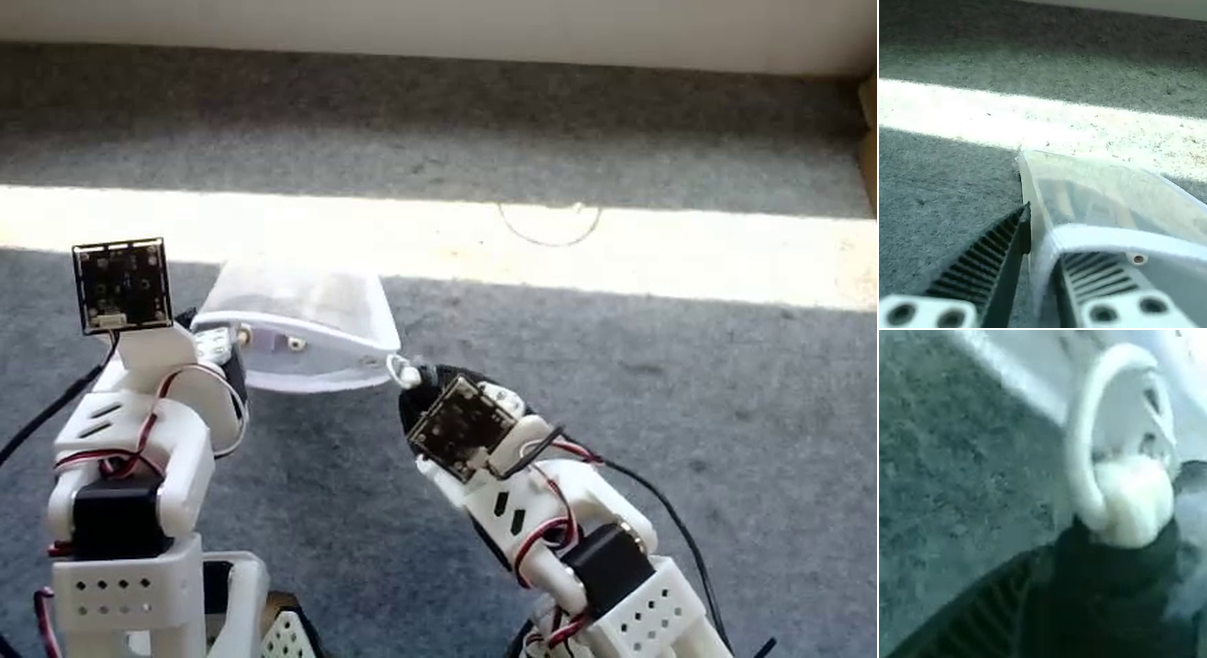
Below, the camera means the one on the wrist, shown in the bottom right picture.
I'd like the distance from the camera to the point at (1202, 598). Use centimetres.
11 centimetres
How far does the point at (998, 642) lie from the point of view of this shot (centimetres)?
11 centimetres
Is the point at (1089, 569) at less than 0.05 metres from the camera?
No
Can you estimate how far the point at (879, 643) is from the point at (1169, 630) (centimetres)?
13 centimetres
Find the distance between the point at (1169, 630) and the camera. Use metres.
0.11 metres
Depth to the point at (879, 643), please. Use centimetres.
22 centimetres
